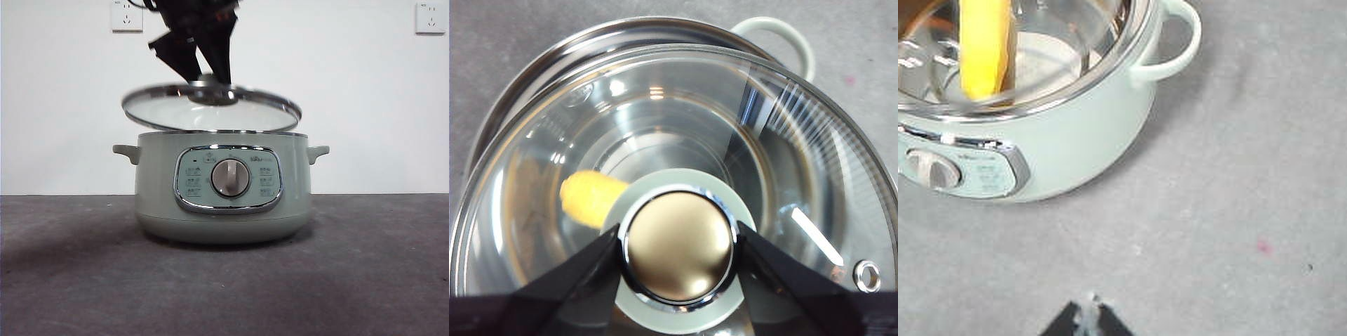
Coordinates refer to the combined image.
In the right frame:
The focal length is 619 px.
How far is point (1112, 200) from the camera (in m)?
0.51
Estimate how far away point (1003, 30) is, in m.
0.48
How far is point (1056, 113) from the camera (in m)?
0.40
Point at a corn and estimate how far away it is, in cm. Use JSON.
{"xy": [987, 29], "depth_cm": 47.3}
